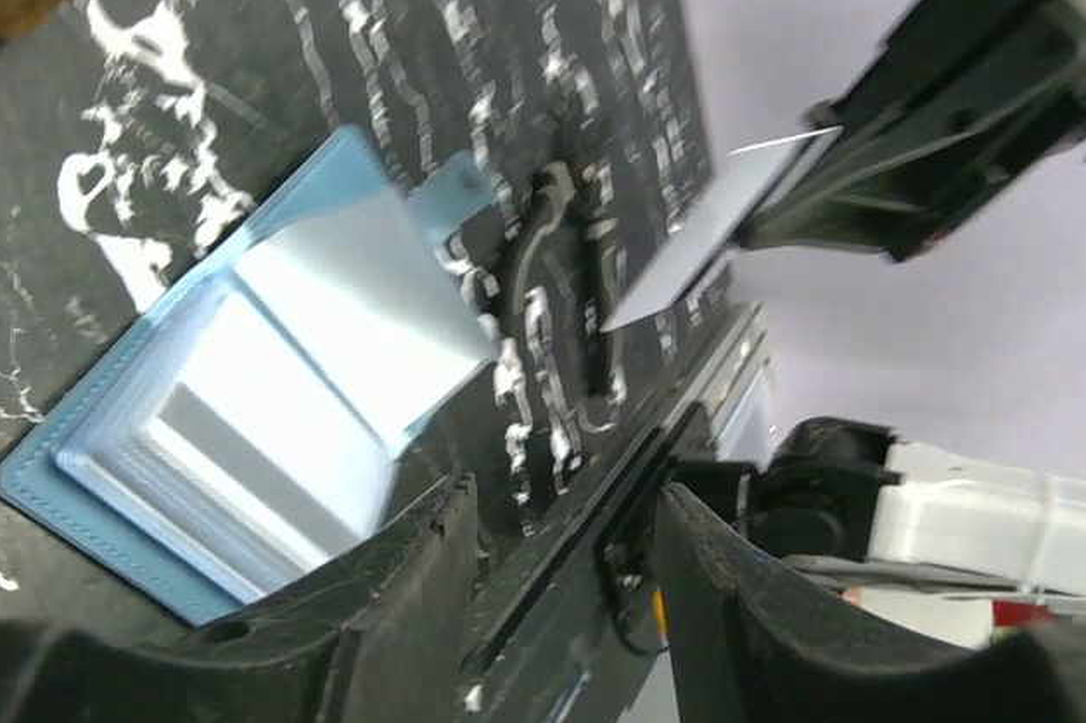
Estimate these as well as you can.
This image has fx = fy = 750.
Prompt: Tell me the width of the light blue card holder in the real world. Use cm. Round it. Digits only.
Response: 10

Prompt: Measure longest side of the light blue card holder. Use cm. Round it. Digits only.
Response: 18

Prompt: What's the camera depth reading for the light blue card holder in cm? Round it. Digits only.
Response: 25

